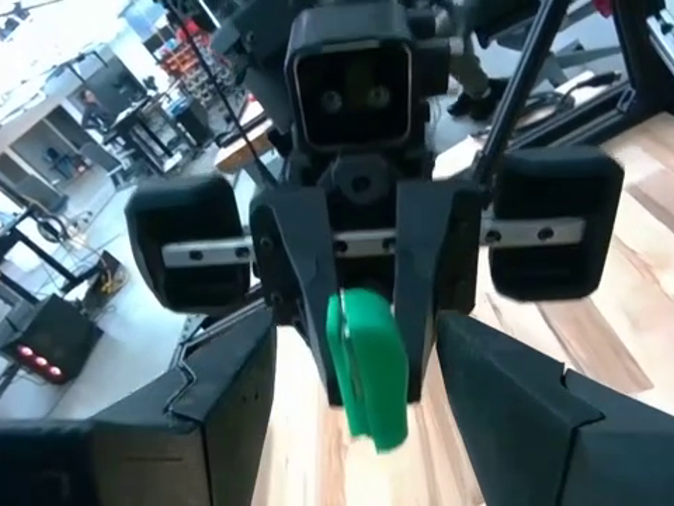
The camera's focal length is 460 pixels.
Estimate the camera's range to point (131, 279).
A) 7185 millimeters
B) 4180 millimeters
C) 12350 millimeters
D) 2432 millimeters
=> B
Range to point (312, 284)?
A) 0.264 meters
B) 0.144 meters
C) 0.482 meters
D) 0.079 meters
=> B
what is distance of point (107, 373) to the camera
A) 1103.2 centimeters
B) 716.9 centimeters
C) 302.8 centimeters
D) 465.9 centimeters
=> C
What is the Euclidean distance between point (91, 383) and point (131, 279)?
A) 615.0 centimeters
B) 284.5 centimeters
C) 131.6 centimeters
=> C
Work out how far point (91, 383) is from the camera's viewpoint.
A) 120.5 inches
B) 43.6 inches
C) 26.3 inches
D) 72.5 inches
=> A
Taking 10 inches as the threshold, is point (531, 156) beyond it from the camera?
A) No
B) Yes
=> A
